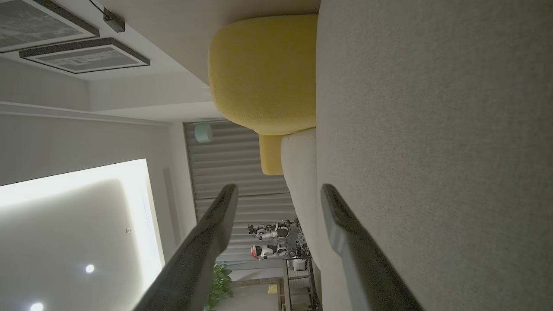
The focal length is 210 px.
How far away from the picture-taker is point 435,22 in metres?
0.13

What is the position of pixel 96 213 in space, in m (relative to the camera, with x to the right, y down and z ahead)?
(-2.053, 0.457, 2.361)

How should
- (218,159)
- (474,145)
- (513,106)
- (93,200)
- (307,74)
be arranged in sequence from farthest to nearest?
1. (218,159)
2. (93,200)
3. (307,74)
4. (474,145)
5. (513,106)

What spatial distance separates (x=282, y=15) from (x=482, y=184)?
665 millimetres

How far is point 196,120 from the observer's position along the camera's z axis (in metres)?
3.52

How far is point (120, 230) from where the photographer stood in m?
2.70

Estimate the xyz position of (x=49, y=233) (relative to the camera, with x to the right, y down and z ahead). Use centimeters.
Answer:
(-207.5, 55.5, 184.0)

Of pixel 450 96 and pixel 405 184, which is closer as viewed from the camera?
pixel 450 96

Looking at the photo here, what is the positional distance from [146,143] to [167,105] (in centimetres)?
156.7

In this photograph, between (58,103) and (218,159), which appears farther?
(218,159)

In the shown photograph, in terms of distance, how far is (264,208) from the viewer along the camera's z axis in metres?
4.08

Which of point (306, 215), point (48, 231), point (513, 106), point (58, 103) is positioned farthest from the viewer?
point (48, 231)

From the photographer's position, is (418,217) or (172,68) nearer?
(418,217)

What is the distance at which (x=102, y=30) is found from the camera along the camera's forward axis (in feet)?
3.58

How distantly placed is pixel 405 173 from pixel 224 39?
625mm

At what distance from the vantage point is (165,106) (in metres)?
2.02

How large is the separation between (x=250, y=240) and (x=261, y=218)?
507 millimetres

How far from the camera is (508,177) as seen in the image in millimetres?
108

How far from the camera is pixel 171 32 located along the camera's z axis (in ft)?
2.22

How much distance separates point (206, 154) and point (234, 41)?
354.1 cm

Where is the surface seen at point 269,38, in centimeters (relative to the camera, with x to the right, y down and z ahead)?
(-2.3, -37.9, 59.4)

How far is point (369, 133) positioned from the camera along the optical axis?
0.22m

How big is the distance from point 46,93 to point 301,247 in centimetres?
320.2
